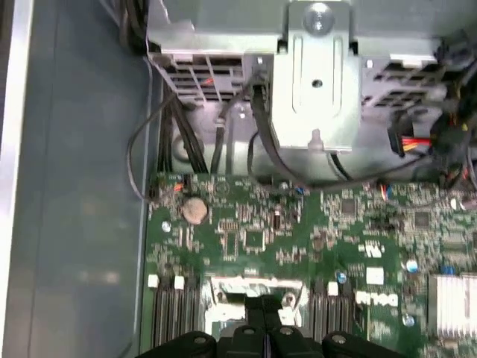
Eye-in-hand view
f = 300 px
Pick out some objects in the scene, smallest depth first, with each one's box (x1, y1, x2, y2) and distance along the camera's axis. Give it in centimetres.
1. silver metal bracket: [271, 1, 361, 151], 16.0 cm
2. silver heat sink: [148, 0, 477, 151], 16.1 cm
3. black cable: [251, 91, 428, 191], 16.8 cm
4. black cable connector: [388, 111, 414, 158], 19.6 cm
5. silver heat sink: [428, 275, 477, 339], 21.9 cm
6. black cable: [466, 148, 477, 191], 22.3 cm
7. green circuit board: [141, 174, 477, 358], 23.3 cm
8. black cable: [126, 93, 175, 204], 23.5 cm
9. black cable: [329, 154, 353, 180], 24.1 cm

